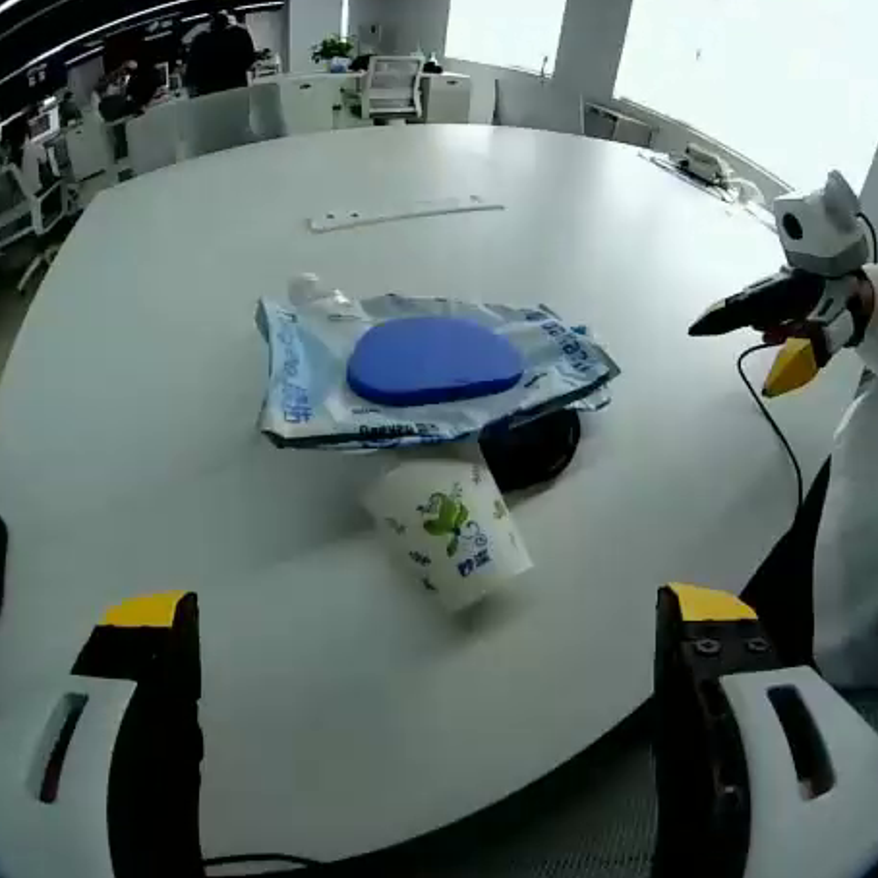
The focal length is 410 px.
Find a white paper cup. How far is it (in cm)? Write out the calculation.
Location: (439, 511)
Edges: (410, 459), (486, 592)
Apparent span = sqrt((486 - 410)**2 + (592 - 459)**2) = 153 px
Actual span ~ 7.7 cm
Distance = focal length * actual span / apparent span = 410 * 7.7 / 153 = 20.6 cm
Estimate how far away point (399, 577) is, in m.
0.228
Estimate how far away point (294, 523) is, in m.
0.243
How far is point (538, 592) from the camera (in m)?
0.228
